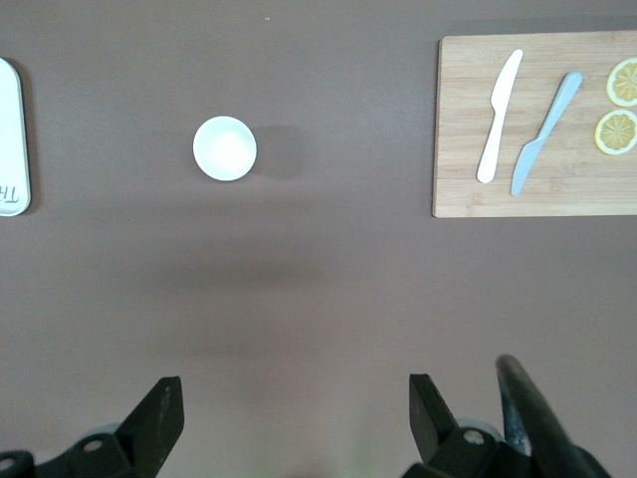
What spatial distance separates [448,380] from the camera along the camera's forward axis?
0.610 m

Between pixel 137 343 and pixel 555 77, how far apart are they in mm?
718

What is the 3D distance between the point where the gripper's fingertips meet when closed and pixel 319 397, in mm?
499

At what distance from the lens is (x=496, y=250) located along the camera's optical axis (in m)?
0.564

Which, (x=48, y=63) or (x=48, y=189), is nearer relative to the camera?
(x=48, y=63)

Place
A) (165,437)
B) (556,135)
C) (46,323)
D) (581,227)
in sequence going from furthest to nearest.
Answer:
(46,323) → (581,227) → (556,135) → (165,437)

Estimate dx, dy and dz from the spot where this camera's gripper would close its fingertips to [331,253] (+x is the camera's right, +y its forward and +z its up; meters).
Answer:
(0.027, 0.408, 0.041)

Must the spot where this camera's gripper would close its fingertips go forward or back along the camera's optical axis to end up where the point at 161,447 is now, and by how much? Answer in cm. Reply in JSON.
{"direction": "back", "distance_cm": 3.5}

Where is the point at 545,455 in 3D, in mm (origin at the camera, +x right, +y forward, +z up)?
(55, 93, -53)

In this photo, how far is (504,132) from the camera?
1.700 ft

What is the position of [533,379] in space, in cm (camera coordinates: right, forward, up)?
(33.7, 60.5, -22.1)

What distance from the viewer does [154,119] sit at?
0.539 metres

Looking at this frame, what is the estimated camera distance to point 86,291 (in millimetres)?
594

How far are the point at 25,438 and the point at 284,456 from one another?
44.2 cm

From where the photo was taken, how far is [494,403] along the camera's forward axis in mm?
617

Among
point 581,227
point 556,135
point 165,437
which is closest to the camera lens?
point 165,437

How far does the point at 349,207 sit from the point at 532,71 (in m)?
0.299

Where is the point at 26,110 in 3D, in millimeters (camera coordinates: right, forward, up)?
(-416, 539, 185)

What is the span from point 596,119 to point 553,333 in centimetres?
31.5

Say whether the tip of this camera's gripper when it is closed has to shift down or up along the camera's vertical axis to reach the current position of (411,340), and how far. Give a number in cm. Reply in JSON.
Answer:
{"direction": "down", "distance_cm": 9.5}

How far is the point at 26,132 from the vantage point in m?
0.546

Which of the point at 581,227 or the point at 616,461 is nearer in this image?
the point at 581,227

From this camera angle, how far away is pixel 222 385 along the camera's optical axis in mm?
622

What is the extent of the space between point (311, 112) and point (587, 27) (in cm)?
37.6

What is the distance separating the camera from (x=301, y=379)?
61.7 cm

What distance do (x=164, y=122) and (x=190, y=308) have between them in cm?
27.7
